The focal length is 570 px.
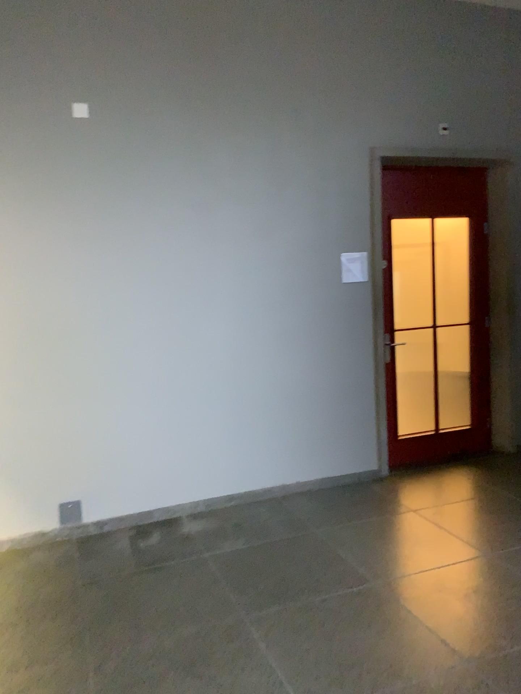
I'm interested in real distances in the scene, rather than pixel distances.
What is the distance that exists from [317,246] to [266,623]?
8.25 ft

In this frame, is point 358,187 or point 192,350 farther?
point 358,187

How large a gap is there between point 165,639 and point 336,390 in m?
2.23

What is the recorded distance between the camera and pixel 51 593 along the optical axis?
2877 mm

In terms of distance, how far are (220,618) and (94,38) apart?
333cm

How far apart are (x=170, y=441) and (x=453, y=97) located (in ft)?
10.9

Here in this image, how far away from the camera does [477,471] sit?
436cm

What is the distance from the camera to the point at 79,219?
139 inches

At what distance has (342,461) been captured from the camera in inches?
170

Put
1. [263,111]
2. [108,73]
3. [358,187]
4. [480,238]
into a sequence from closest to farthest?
[108,73] → [263,111] → [358,187] → [480,238]

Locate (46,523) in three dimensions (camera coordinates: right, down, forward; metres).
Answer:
(-1.33, 1.15, 3.58)

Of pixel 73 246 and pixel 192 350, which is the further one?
pixel 192 350

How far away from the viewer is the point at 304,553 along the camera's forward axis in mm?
3189

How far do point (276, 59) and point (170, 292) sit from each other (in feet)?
5.75

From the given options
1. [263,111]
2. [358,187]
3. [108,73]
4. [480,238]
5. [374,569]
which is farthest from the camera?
[480,238]

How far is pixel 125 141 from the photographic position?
360 cm

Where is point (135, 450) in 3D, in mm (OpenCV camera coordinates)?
(-810, 726, 3758)

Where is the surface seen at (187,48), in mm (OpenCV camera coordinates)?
(-465, -1874, 3695)

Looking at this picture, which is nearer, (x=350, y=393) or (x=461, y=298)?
(x=350, y=393)

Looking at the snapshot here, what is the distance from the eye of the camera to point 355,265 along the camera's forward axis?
4.23 metres

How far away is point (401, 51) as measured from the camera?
13.9 feet

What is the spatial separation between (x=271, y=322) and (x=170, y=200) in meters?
1.07

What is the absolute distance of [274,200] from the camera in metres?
3.97
